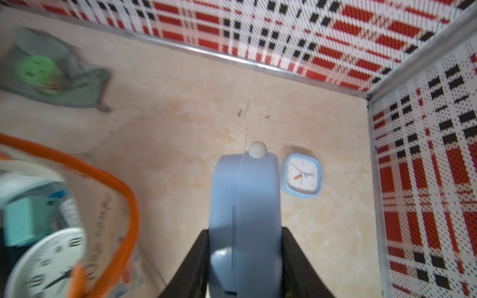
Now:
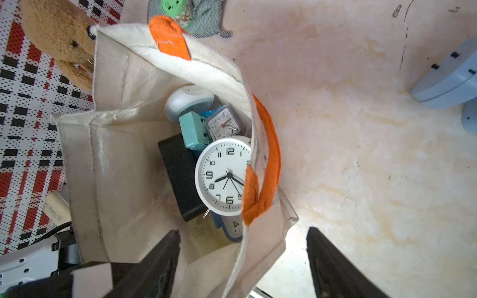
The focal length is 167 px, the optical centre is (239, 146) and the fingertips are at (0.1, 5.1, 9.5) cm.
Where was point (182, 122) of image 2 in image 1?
[11, 211]
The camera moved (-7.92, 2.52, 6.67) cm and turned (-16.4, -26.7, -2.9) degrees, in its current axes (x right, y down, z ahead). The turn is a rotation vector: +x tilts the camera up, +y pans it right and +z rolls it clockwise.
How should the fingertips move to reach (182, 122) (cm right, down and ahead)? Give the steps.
Same point in image 1: (11, 211)
Lens distortion: small
Without the rotation = (11, 211) rotated by (16.4, 26.7, 2.9) degrees = (157, 142)
Disparity in x = 157 − 182 = -25 px
Pixels from centre = 157 − 239 = -82 px
Depth = (focal length × move right − pixels from centre × move ahead) / disparity = (167 × (-7.92) − (-82) × 6.67) / (-25) = (-1322.64 − (-546.94)) / (-25) = -775.7 / (-25) = 31.0 cm
Right of the camera ≈ -10.5 cm
Down from the camera ≈ -4.2 cm
Offset = (right, down, depth) − fingertips = (-10.5, -4.2, 31.0) − (0.1, 5.1, 9.5) = (-10.6, -9.3, 21.5) cm
If I closed now, would that point be between the fingertips? no
